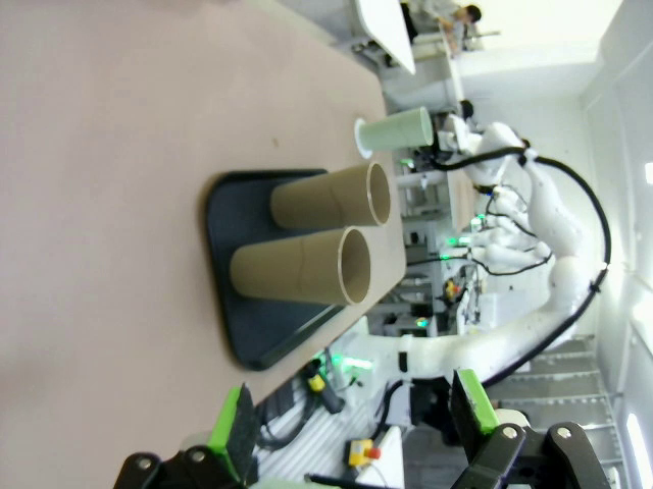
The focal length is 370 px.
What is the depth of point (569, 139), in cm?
390.6
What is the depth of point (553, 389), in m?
3.835
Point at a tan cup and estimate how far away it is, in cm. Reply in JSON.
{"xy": [322, 267], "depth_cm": 37.1}
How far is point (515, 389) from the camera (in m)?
4.023
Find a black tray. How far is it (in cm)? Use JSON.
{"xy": [266, 330], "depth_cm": 50.6}
